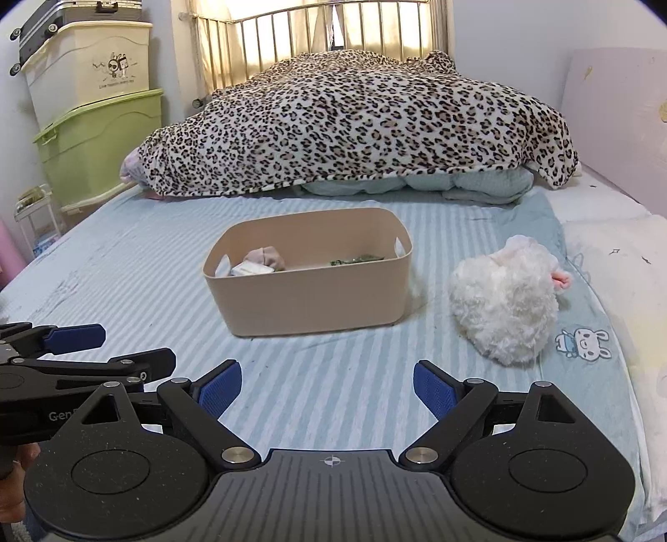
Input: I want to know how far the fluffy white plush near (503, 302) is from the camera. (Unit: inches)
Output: 13.7 in
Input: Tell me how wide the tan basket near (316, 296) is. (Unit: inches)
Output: 10.5 in
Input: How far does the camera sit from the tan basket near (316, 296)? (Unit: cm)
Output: 40.2 cm
